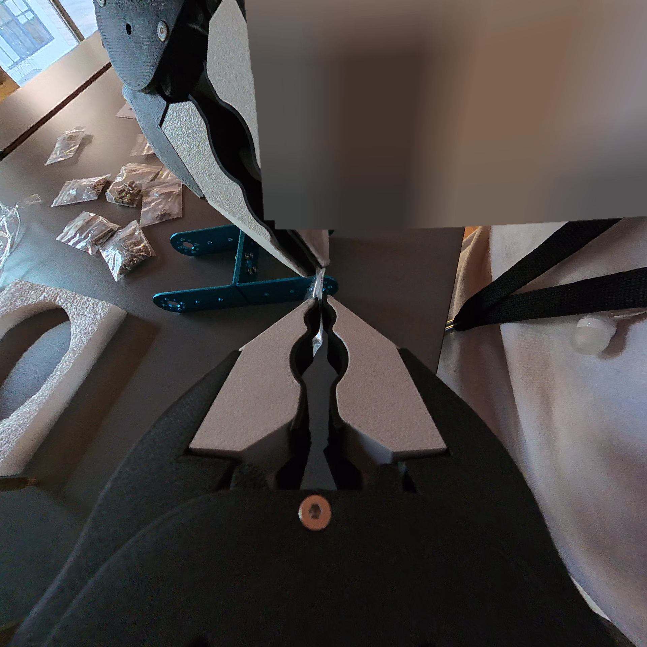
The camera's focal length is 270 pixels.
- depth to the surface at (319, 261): 0.127 m
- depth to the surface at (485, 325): 0.176 m
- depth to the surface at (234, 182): 0.123 m
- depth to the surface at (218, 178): 0.127 m
